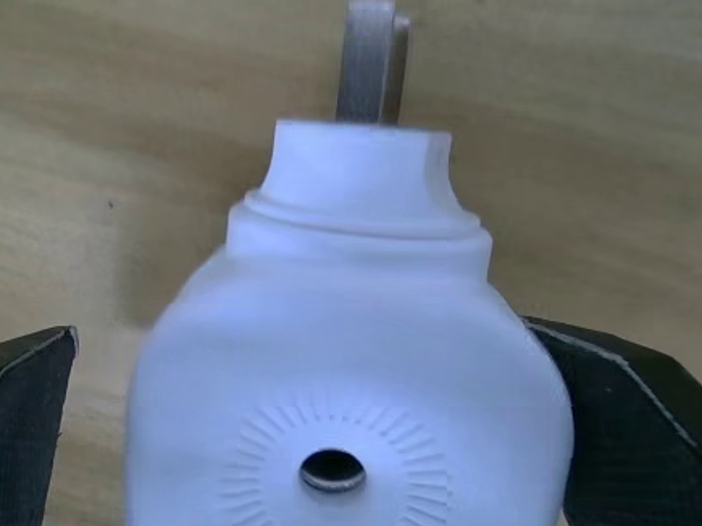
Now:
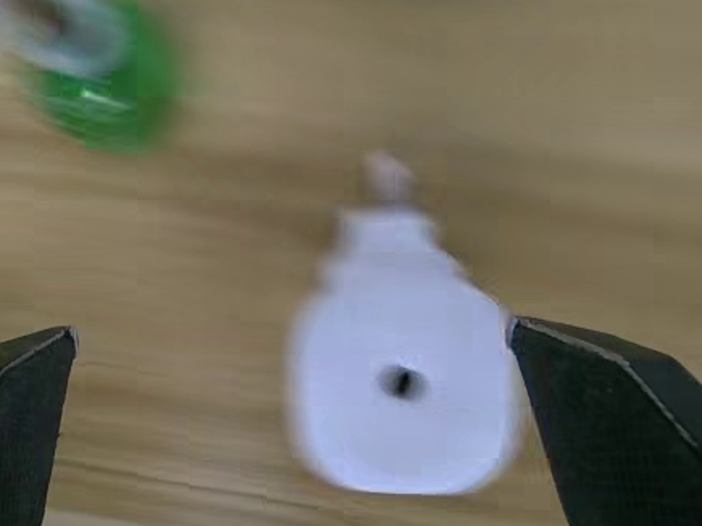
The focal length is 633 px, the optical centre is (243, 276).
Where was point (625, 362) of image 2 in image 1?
on the gripper
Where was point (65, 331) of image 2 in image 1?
on the gripper
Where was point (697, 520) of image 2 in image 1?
on the gripper
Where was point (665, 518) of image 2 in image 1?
on the gripper
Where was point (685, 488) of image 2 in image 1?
on the gripper
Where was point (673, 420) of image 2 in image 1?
on the gripper
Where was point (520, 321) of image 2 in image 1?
on the gripper
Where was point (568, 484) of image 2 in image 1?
on the gripper
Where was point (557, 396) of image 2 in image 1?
on the gripper
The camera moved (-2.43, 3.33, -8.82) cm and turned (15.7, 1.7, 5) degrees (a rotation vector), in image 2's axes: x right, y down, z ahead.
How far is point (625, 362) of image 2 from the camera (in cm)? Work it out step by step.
Same point in image 1: it moves with the camera, so can't triangulate
Estimated depth ≈ 7.6 cm
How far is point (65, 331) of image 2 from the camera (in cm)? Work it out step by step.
Same point in image 1: it moves with the camera, so can't triangulate
Estimated depth ≈ 10.2 cm
